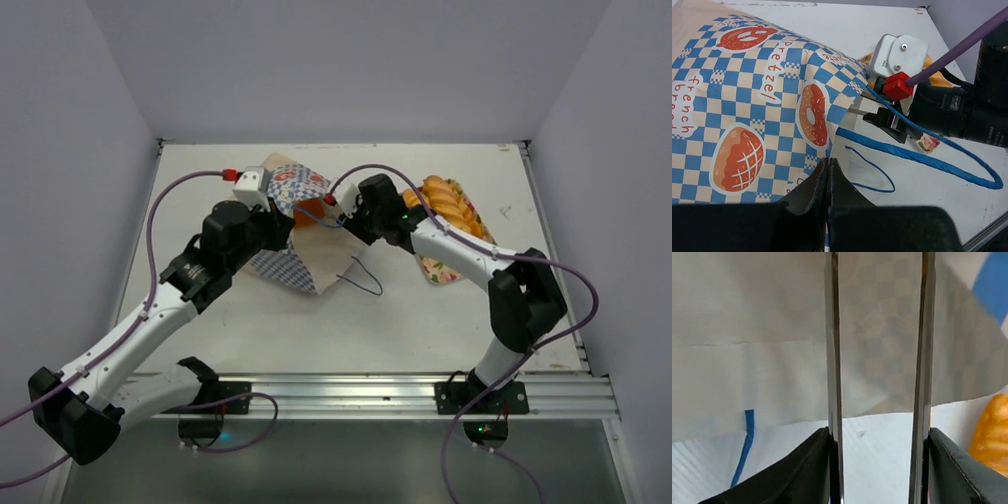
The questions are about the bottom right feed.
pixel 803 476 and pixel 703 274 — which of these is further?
pixel 703 274

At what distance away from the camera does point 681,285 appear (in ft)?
0.755

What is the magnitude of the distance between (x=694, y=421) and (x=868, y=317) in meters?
0.131

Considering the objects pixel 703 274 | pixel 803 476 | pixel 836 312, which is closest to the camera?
pixel 803 476

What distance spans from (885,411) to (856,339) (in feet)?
0.193

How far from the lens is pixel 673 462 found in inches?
9.42

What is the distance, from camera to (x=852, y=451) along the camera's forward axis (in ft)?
0.883

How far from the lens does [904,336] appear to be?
0.856 ft

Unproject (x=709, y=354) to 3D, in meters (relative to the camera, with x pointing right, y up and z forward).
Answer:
(-0.080, 0.015, 0.238)

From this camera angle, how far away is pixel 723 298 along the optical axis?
0.778ft

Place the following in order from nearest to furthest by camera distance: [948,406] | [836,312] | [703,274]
[703,274]
[836,312]
[948,406]

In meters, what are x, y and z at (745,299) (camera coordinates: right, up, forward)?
(-0.059, 0.050, 0.240)

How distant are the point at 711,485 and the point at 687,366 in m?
0.078

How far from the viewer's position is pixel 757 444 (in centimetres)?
25.1

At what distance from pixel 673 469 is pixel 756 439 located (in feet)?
0.170

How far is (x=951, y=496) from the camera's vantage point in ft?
0.301

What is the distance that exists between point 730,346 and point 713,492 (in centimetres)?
9.5

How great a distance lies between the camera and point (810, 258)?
24.8cm

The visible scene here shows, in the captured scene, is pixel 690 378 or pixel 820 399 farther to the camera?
pixel 820 399

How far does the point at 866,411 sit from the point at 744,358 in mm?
92

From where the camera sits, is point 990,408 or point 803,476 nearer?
point 803,476

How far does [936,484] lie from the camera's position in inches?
4.36

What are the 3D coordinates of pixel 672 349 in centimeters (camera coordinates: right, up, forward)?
(-10.0, 1.8, 23.2)
